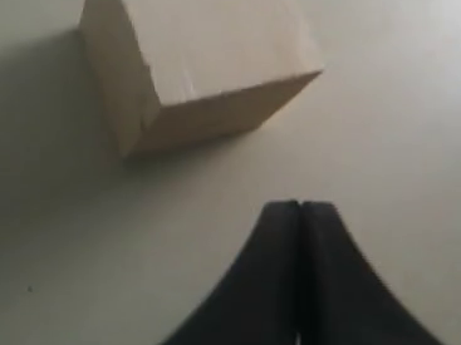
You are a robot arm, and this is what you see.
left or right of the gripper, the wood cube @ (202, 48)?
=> left
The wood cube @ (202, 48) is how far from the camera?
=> about 251 mm
